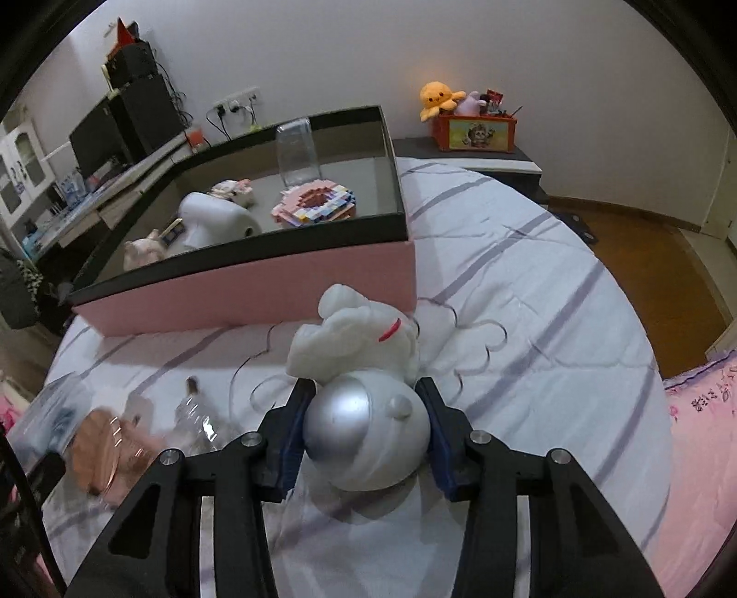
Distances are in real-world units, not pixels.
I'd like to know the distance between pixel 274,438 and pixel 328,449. I'd say 1.7 centimetres.
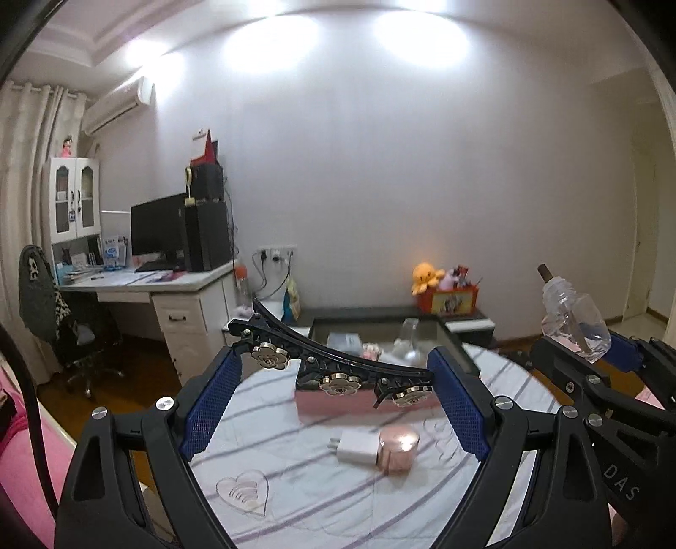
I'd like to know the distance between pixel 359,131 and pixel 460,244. I'd say 89.1 centimetres.
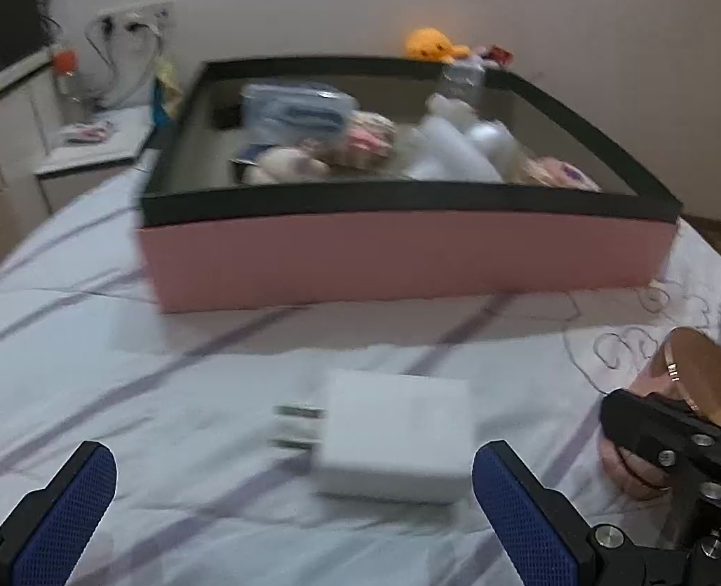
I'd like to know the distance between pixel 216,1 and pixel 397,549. I'd say 131.5 centimetres.
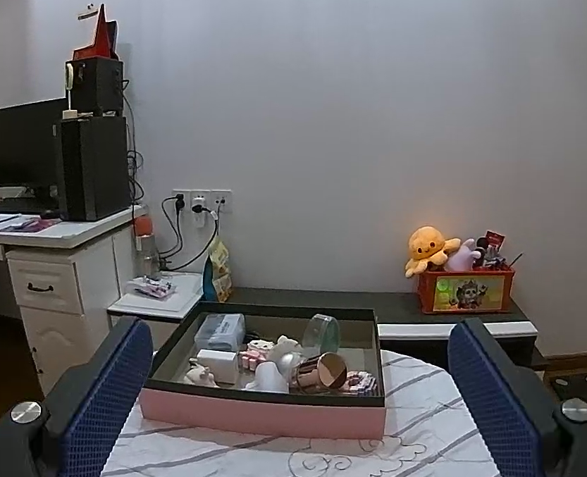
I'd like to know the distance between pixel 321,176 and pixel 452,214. I'd say 50.2 centimetres.
